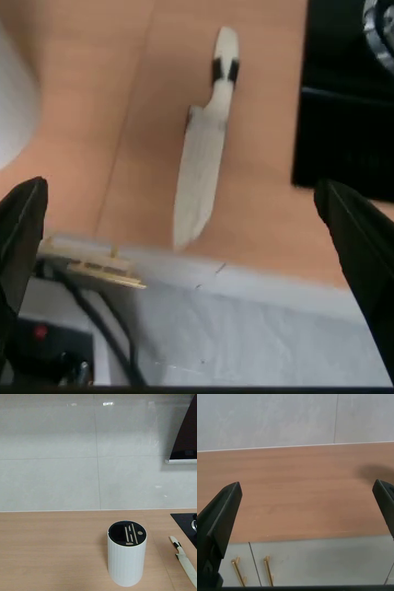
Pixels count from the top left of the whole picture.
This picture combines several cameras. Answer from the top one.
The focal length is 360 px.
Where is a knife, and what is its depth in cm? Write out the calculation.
Location: (204, 147)
Endpoints: (185, 135), (224, 142)
Apparent size = √((224 − 185)² + (142 − 135)²) = 40 px
True size ≈ 4.4 cm
Depth = focal length × true size / apparent size = 360 × 4.4 / 40 = 39.6 cm
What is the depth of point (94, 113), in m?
0.416
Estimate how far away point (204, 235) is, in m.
0.371
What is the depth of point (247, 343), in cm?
111.4
